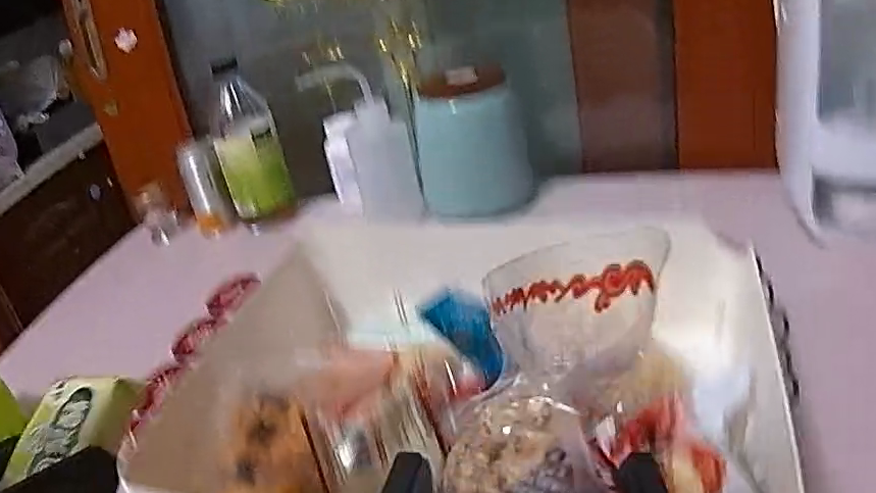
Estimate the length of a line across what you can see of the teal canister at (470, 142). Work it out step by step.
Physical size: about 10.3 cm
Edges: (418, 152), (524, 132)
Size in the image = sqrt((524 - 418)^2 + (152 - 132)^2) = 108 px
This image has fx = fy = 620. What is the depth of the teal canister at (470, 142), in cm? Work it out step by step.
Distance = focal length * physical size / size in the image = 620 * 10.3 / 108 = 59.1 cm
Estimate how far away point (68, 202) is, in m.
1.298
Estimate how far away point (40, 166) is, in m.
1.190
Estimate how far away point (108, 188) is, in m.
1.443
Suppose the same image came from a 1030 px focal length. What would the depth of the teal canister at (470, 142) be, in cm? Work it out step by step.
Distance = focal length * physical size / size in the image = 1030 * 10.3 / 108 = 98.2 cm
